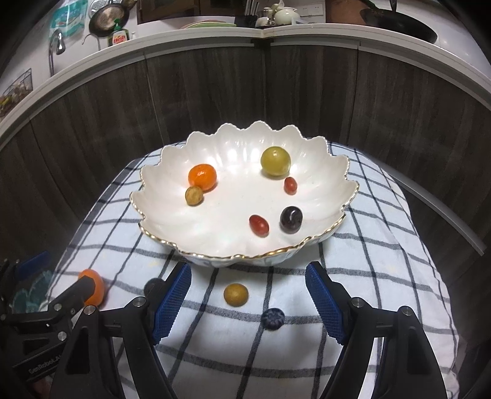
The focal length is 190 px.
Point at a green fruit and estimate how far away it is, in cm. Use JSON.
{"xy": [275, 158], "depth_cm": 27.5}
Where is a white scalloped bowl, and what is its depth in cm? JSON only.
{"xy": [212, 233], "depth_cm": 22.7}
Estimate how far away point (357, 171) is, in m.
0.314
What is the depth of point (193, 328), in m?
0.150
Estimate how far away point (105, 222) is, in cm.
25.3
